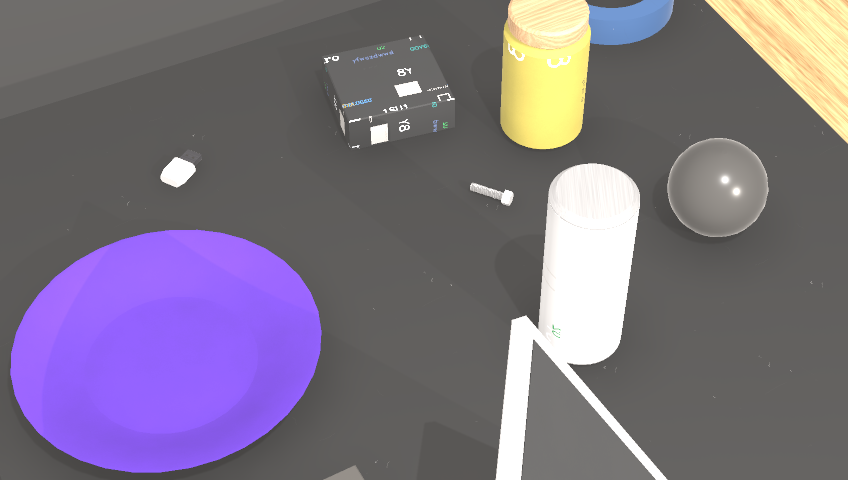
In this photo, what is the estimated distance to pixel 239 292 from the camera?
961 mm

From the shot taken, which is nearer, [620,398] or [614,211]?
[614,211]

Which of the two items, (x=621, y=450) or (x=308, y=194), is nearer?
(x=621, y=450)

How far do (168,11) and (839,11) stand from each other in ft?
5.73

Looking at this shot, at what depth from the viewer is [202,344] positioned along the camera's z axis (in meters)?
0.94

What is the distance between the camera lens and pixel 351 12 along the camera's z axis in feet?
3.84

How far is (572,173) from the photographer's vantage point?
0.86 meters

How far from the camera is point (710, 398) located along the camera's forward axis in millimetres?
910

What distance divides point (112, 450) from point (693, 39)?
55.8 centimetres

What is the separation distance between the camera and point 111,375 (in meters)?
0.92

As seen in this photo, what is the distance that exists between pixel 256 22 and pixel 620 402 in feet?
1.72

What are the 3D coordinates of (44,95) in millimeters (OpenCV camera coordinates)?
(-313, -119, 1207)

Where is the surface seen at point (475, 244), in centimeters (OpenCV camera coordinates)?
(3.5, 0.3, 100.0)

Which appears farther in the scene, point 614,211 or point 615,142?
point 615,142

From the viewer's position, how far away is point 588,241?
2.753 ft

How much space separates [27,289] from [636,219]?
1.347 ft

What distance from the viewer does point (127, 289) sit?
3.161 ft
